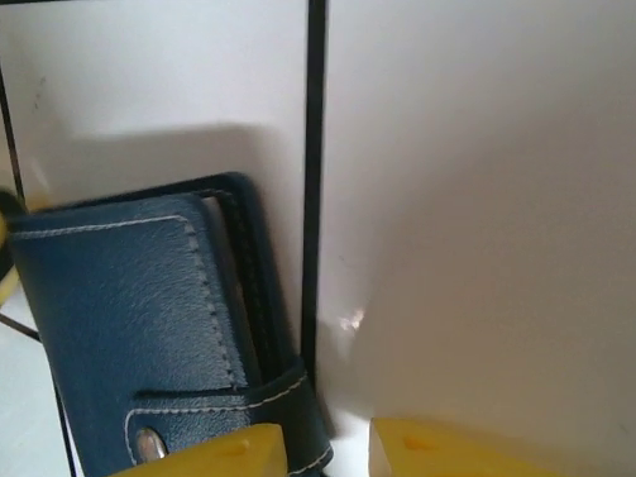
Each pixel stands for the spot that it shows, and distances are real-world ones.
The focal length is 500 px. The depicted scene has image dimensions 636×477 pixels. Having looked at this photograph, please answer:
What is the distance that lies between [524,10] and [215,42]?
0.054m

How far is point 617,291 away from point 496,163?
2.4 centimetres

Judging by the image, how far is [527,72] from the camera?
6.7cm

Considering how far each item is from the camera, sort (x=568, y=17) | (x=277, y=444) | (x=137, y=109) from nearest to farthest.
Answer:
(x=568, y=17) < (x=277, y=444) < (x=137, y=109)

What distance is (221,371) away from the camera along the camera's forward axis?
0.304 feet

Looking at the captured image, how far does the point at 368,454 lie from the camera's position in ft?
0.305

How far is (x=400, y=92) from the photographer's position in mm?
77

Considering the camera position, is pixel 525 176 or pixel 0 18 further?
pixel 0 18

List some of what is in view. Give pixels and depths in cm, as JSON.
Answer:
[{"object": "holder", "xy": [138, 319], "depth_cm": 9.9}]

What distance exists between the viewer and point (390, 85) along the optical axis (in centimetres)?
7.8

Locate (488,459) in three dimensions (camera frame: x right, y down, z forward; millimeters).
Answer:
(25, 32, 70)

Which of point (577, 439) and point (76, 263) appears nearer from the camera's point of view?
point (577, 439)

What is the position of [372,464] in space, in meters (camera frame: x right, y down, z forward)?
(0.010, 0.041, 0.089)

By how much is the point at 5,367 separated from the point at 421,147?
0.180 metres

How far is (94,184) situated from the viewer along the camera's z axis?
124 mm

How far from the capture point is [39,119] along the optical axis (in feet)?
0.423

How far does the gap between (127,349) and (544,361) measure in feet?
0.264

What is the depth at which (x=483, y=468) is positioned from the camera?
0.068 meters
